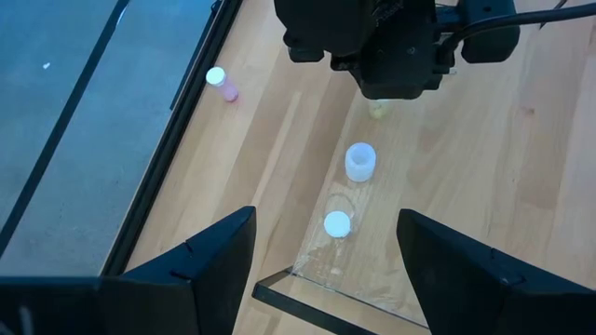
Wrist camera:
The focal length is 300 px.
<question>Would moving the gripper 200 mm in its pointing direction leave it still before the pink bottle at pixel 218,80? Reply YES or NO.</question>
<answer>YES</answer>
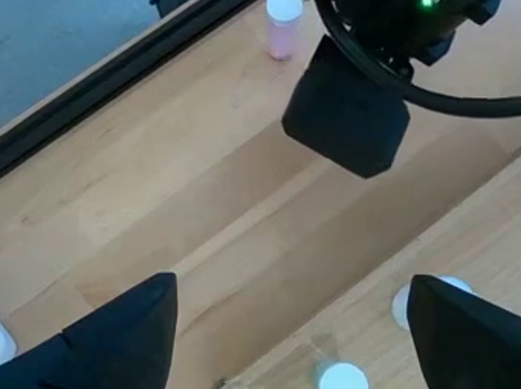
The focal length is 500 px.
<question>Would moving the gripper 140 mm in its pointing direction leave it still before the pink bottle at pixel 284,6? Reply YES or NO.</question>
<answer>YES</answer>
